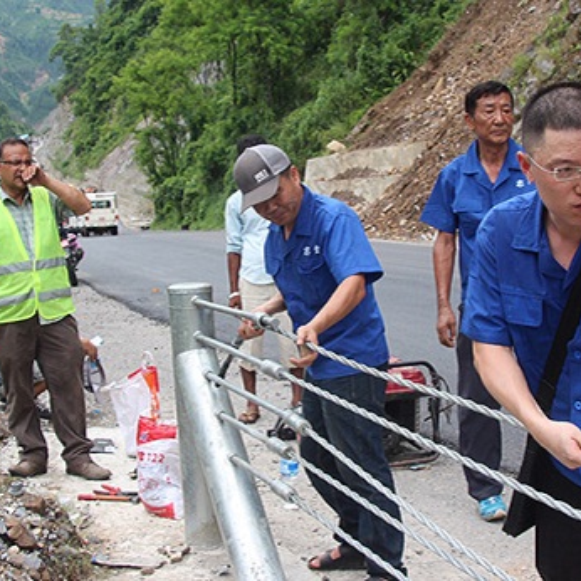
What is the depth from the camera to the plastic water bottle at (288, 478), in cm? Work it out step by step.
Opposite edges: (288, 458), (291, 510)
Actual span across the line of sight ~ 26.1 cm
Span in the image = sqrt((291 - 288)**2 + (510 - 458)**2) = 52 px
Focal length ~ 1020 px
Distance from the camera = focal length * actual span / span in the image = 1020 * 26.1 / 52 = 512.0 cm
